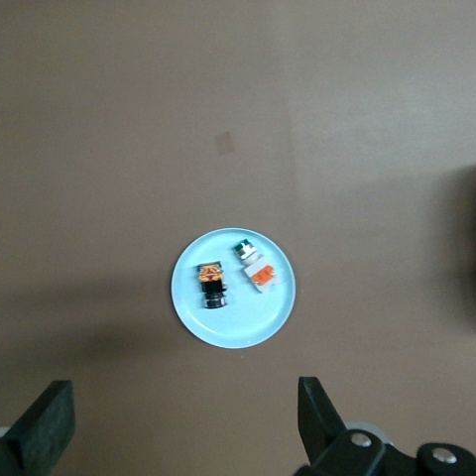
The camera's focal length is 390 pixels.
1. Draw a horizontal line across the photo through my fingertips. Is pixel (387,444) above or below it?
below
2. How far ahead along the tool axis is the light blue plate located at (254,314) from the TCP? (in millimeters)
414 millimeters
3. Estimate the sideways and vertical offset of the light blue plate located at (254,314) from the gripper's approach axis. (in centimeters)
right 7.2 centimeters; down 8.5 centimeters
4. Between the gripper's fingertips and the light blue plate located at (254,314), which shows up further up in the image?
the light blue plate located at (254,314)
